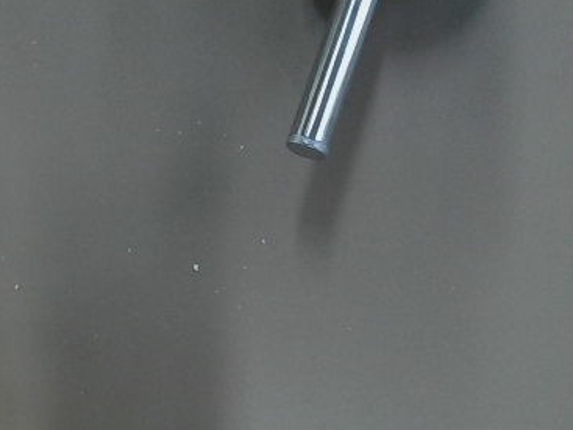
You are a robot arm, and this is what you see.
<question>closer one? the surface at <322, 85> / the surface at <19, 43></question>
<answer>The surface at <322, 85></answer>
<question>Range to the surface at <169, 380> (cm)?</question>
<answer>36.4 cm</answer>
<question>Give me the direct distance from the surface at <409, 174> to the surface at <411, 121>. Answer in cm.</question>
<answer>2.7 cm</answer>
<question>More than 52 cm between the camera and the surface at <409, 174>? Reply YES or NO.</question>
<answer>NO</answer>
